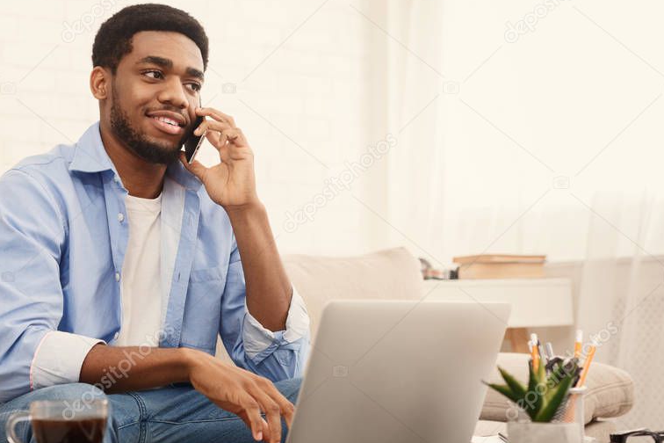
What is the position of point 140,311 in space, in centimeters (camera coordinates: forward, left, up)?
(175, 34, -16)

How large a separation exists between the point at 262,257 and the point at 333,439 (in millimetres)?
696

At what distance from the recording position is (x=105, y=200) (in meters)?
1.74

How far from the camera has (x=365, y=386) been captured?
1.12m

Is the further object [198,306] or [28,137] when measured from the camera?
[28,137]

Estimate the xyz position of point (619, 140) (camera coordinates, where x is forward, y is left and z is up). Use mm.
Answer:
(3145, -889, 251)

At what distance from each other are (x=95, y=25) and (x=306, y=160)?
1011 mm

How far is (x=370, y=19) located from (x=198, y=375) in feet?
10.3

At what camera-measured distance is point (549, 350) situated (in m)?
1.35

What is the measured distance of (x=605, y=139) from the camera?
3.19 m

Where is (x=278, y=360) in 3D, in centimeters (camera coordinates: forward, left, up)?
(182, 10, -25)

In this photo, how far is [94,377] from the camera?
1449 millimetres

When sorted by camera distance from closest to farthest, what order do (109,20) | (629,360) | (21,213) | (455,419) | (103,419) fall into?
(103,419)
(455,419)
(21,213)
(109,20)
(629,360)

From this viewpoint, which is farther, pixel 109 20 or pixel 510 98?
pixel 510 98

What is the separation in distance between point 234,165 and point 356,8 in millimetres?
2573

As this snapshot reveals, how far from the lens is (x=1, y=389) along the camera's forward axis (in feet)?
4.81

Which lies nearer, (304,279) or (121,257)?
(121,257)

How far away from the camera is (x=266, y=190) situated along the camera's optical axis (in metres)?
3.96

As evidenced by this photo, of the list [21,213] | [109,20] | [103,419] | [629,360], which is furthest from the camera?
[629,360]

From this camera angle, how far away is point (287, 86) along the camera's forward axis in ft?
13.3

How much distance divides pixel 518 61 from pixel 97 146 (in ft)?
6.98

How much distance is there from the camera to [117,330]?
5.53 feet

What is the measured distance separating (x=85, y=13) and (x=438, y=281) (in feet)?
5.17
